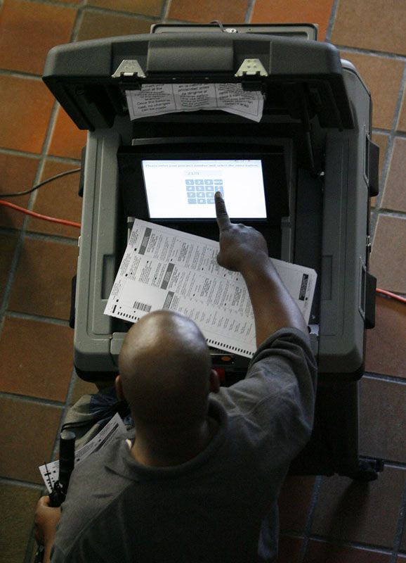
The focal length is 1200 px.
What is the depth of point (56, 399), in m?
3.245
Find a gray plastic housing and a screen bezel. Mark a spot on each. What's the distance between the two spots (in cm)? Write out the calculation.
Gray plastic housing: at (328, 171), depth ≈ 245.1 cm
Screen bezel: at (201, 153), depth ≈ 237.5 cm
Gap across the image ≈ 26.0 cm
Depth gap = 245.1 − 237.5 = 7.6 cm
Straight-line distance = √(gap across the image² + depth gap²) = √(26.0² + 7.6²) = 27.1 cm
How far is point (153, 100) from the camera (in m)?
2.350
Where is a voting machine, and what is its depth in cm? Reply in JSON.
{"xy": [261, 193], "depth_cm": 240.2}
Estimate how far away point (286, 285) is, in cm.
238.6
